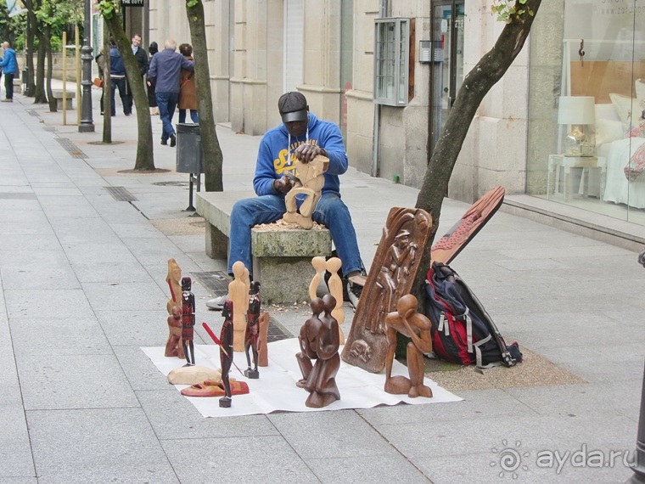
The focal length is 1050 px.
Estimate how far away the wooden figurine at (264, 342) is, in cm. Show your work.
Opposite edges: (264, 312), (262, 367)
Real size ≈ 31.5 cm
Size in the image = √((264 − 262)² + (367 − 312)²) = 55 px
Distance from the camera = focal length × real size / size in the image = 1050 × 31.5 / 55 = 601.4 cm
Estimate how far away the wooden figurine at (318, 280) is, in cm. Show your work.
Opposite edges: (316, 256), (316, 298)
Real size ≈ 25.2 cm
Size in the image = 298 − 256 = 42 px
Distance from the camera = focal length × real size / size in the image = 1050 × 25.2 / 42 = 630.0 cm
